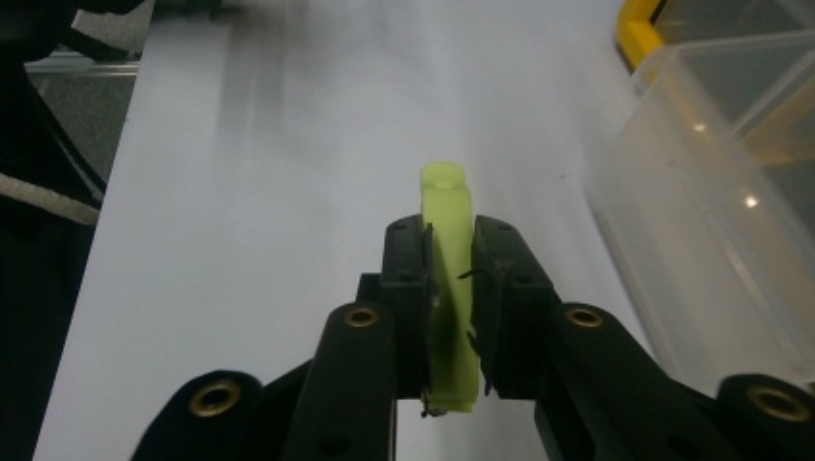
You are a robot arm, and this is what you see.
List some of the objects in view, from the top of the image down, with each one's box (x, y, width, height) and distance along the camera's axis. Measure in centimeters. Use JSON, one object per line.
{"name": "yellow plastic frame", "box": [617, 0, 46, 69], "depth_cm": 28.7}
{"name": "clear plastic container", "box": [586, 33, 229, 361], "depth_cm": 14.6}

